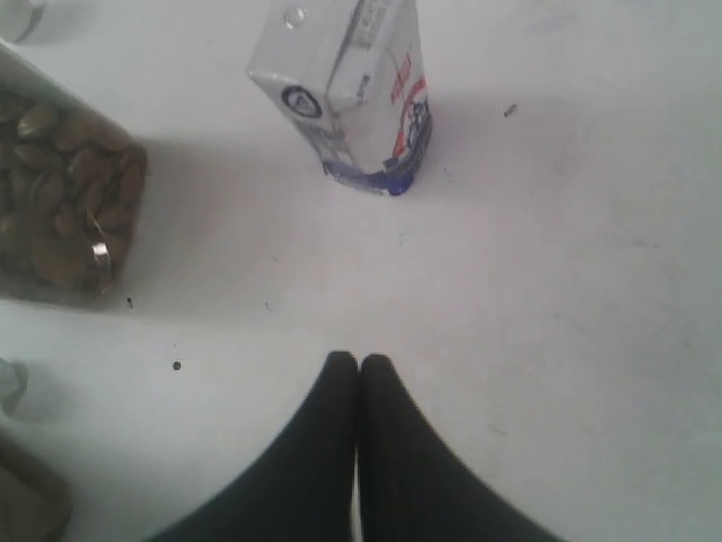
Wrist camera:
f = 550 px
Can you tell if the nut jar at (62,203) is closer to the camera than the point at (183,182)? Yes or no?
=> yes
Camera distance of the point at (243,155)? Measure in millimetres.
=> I'd estimate 286 millimetres.
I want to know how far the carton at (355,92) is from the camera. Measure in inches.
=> Approximately 6.6 inches.
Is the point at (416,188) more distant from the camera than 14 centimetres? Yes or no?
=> yes
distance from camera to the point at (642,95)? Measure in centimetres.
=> Roughly 25.0 centimetres.
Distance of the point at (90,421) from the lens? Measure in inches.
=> Depth: 10.6 inches.
